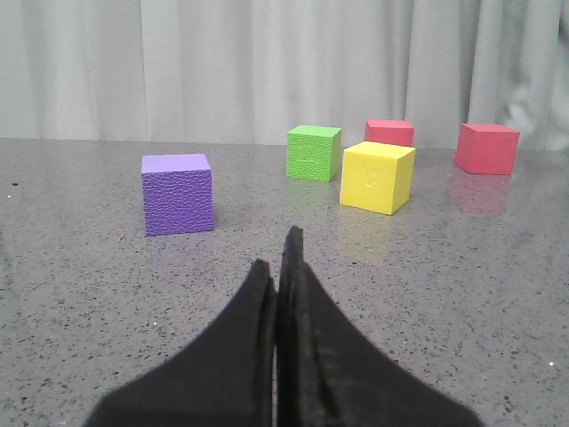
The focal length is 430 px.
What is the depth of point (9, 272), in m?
0.330
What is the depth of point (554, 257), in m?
0.377
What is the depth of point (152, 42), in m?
0.707
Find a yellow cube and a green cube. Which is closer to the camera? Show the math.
Yellow cube: pixel (378, 176), depth ≈ 45.4 cm
Green cube: pixel (314, 154), depth ≈ 56.1 cm
Depths: 45.4 < 56.1
Closer to the camera: yellow cube
